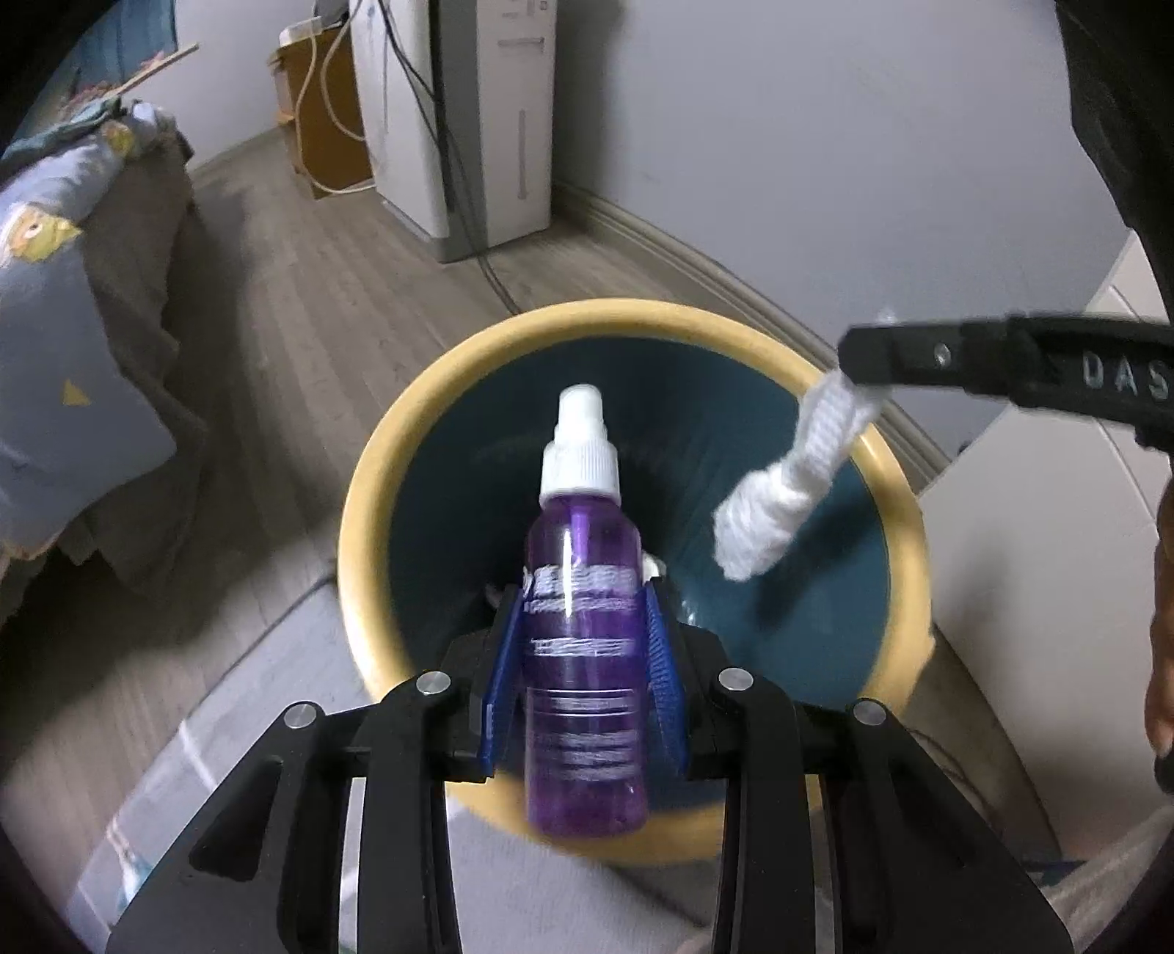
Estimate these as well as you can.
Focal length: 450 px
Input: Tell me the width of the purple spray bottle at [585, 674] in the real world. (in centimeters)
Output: 2.8 centimeters
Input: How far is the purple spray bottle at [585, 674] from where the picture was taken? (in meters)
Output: 0.095 meters
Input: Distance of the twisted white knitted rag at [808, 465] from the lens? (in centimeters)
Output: 14.1 centimeters
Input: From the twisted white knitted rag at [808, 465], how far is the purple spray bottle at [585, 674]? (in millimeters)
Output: 101 millimeters
